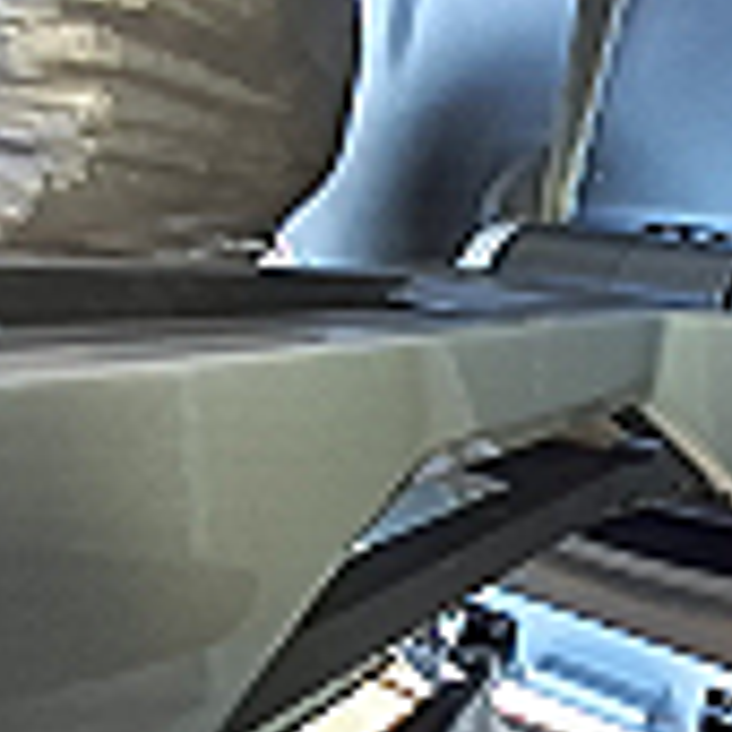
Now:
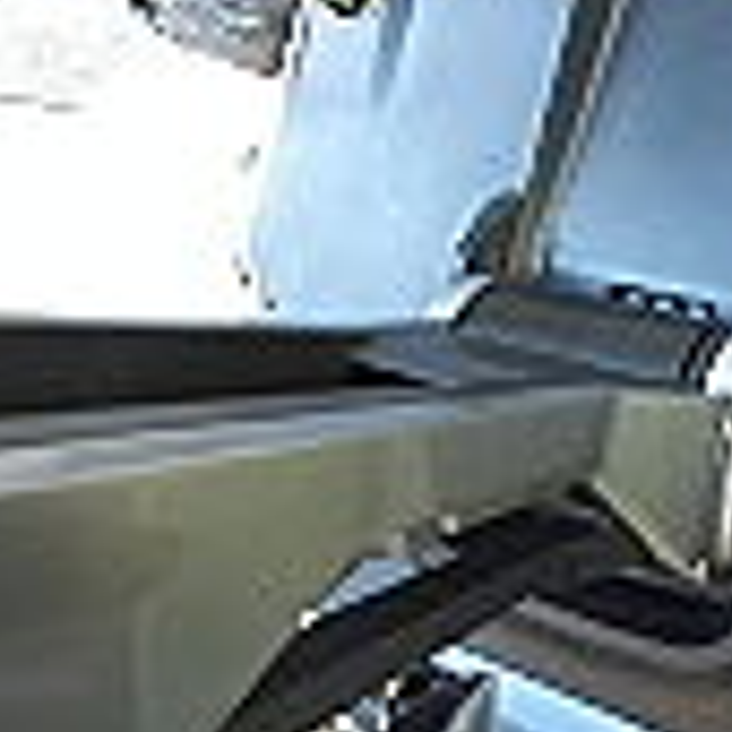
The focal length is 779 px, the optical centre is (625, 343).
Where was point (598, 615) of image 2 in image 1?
[653, 552]
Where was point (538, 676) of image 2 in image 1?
[590, 614]
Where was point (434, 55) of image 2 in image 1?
[453, 4]
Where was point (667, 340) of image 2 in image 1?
[709, 268]
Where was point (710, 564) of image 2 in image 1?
out of view
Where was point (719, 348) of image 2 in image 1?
out of view
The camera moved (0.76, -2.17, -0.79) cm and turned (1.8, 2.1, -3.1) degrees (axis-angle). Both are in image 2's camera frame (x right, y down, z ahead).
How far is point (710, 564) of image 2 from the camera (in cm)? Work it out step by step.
Same point in image 1: out of view, so can't triangulate
Depth: about 35.0 cm
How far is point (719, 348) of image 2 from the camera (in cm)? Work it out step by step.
Same point in image 1: out of view, so can't triangulate
Depth: about 34.6 cm
